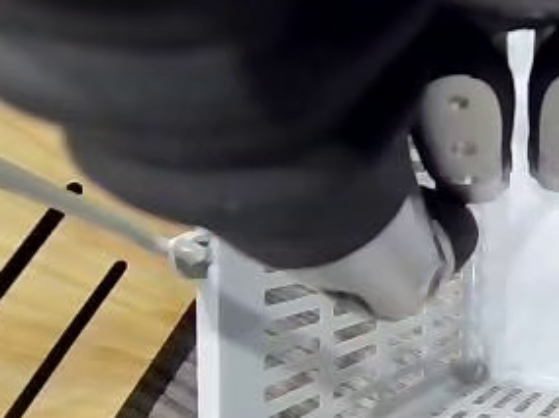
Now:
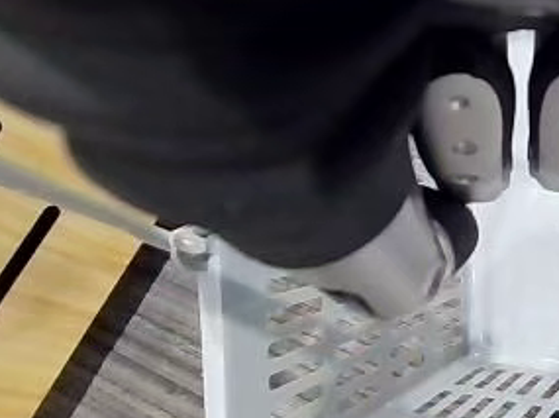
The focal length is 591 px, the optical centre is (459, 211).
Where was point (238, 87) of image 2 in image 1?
on the gripper
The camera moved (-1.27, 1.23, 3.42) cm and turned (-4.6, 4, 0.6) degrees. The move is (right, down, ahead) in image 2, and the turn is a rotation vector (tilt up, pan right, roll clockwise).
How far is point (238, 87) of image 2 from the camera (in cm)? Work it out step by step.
Match in image 1: it moves with the camera, so can't triangulate
Estimated depth ≈ 5.6 cm
